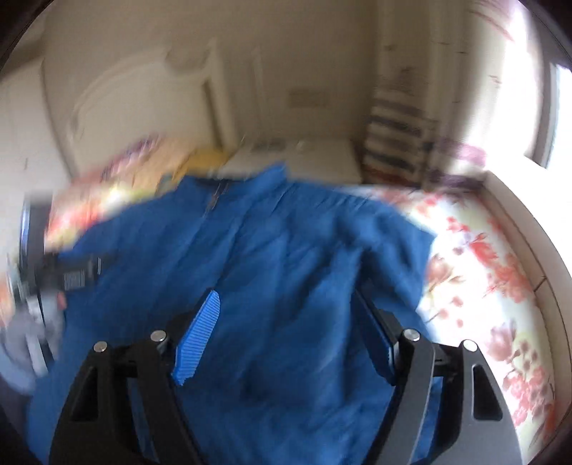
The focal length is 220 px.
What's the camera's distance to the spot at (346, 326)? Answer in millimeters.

~148 mm

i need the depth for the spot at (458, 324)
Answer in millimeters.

~155 mm

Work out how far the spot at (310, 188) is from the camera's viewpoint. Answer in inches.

~12.1 in

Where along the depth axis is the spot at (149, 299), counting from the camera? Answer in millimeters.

~172 mm

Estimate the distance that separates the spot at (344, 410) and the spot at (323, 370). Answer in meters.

~0.034 m

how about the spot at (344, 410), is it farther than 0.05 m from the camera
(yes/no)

yes

